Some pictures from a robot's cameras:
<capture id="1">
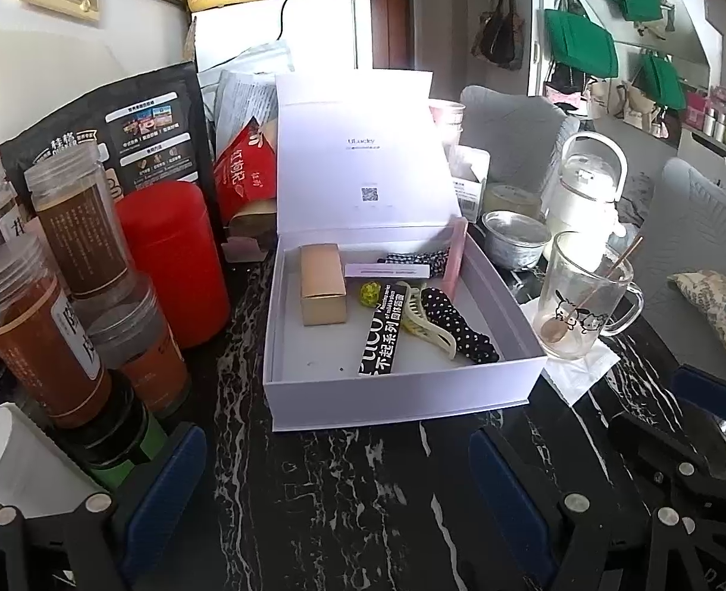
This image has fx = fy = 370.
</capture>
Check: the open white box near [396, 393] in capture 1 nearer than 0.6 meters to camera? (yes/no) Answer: yes
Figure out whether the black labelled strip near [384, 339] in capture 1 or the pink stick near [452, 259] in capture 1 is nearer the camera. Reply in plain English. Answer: The black labelled strip is in front.
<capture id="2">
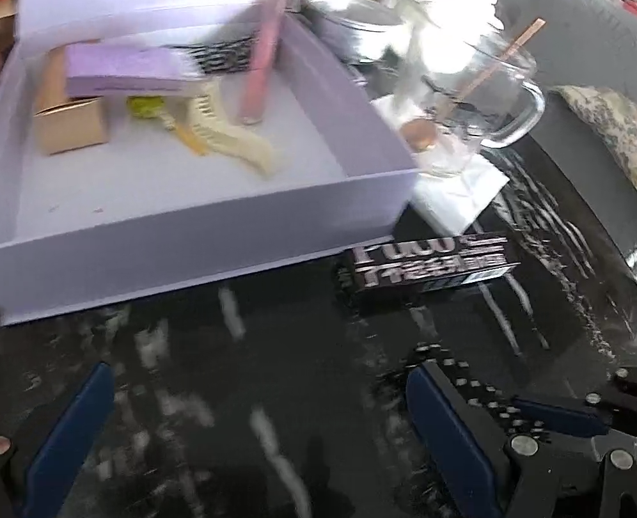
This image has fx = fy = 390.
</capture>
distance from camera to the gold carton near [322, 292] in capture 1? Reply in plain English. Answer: That's 0.348 meters.
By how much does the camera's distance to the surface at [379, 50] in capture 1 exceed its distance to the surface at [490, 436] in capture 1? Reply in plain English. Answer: Around 3.137 meters deeper.
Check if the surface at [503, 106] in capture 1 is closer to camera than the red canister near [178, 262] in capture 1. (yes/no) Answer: no
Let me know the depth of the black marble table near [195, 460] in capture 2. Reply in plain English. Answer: Roughly 0.145 meters.
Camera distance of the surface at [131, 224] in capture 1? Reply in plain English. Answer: 0.251 meters.
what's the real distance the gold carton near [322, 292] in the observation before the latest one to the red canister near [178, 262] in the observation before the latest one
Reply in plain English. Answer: I'd say 0.138 meters.
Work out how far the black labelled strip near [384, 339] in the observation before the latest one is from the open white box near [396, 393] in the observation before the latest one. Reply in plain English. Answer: About 0.065 meters, straight-line.
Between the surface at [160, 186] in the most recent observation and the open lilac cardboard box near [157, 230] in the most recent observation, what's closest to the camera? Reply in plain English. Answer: The open lilac cardboard box near [157, 230] in the most recent observation.
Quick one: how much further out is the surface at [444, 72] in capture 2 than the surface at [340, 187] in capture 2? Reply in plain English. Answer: The surface at [444, 72] in capture 2 is farther by 0.033 meters.
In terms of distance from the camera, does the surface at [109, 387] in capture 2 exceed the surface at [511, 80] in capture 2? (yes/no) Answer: no
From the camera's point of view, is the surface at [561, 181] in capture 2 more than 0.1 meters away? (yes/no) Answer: yes
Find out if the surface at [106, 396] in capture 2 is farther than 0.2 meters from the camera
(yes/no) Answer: no
